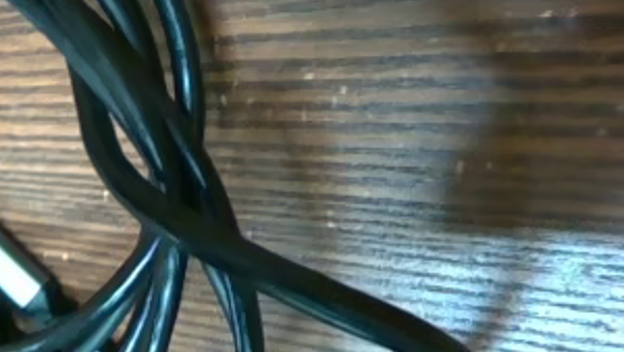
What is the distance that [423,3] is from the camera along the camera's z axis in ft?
0.342

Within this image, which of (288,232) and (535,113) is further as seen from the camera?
(288,232)

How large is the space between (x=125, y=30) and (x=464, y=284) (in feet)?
0.236

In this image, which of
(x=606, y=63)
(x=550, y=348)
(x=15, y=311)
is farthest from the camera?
(x=15, y=311)

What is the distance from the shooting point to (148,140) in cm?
10.6

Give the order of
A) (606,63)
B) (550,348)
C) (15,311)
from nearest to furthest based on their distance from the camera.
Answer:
(606,63)
(550,348)
(15,311)

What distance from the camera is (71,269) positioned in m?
0.155

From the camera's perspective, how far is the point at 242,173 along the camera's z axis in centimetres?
12.7

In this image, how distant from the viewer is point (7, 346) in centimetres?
14.7

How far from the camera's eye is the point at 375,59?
11.0cm

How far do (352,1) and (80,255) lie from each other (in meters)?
0.088

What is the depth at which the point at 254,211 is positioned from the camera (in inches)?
5.10

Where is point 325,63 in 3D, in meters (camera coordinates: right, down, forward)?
(0.002, -0.018, 0.113)

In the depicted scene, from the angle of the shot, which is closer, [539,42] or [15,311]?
[539,42]

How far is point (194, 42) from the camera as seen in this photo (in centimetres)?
11.4

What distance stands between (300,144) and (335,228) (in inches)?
0.66

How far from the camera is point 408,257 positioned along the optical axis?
12.2 cm

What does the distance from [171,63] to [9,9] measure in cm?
4.3

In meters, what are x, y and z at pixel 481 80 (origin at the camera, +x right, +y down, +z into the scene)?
(0.024, -0.014, 0.106)

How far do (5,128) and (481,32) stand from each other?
0.102 metres

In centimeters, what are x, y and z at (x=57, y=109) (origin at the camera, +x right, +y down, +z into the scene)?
(-5.4, -1.4, 13.7)
